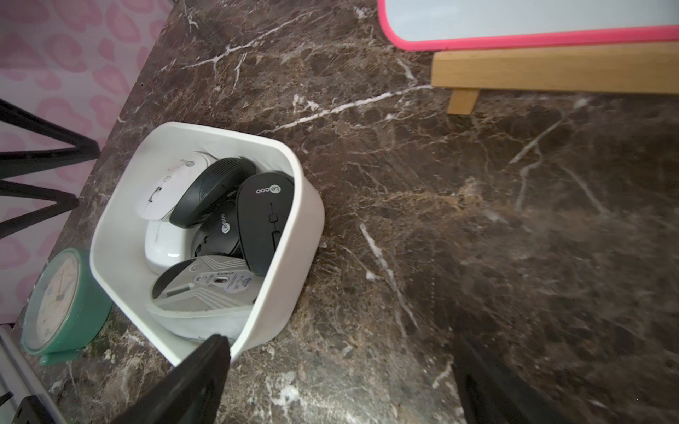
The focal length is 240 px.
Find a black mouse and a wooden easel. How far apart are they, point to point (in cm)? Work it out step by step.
Black mouse: at (267, 190), depth ≈ 20.2 cm
Wooden easel: at (470, 66), depth ≈ 15.1 cm
Gap across the image ≈ 16.0 cm
Depth gap = 20.2 - 15.1 = 5.1 cm
Distance = √(gap across the image² + depth gap²) = √(16.0² + 5.1²) = 16.8 cm
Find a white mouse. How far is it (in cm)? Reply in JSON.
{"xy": [159, 199], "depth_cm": 24.8}
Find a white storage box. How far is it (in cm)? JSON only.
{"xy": [123, 274], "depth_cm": 24.7}
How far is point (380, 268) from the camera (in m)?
0.192
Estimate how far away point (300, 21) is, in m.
0.336
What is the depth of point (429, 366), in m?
0.160
